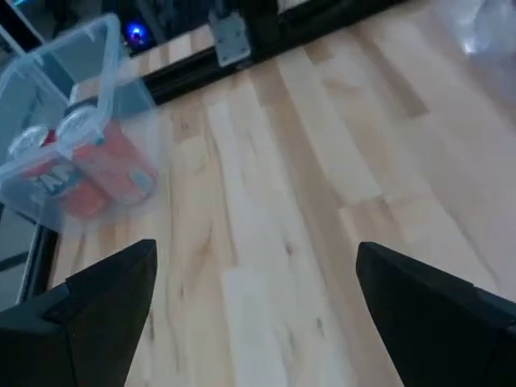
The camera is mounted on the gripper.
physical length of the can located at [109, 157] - 0.136 meters
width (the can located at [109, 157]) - 0.059 meters
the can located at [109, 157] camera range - 0.384 meters
